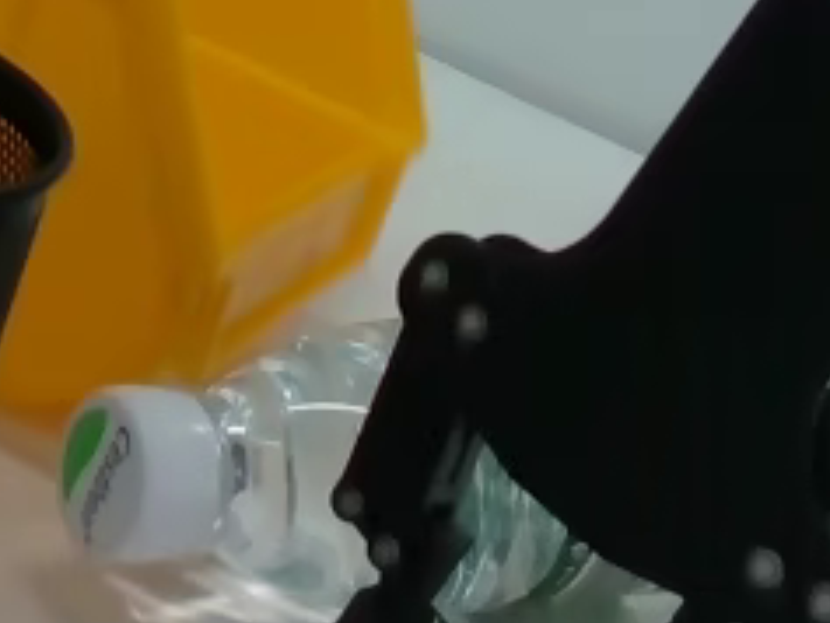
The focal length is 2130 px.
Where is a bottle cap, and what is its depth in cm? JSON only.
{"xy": [141, 453], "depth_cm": 37.5}
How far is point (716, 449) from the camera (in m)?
0.31
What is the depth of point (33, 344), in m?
0.45
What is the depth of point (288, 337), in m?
0.56
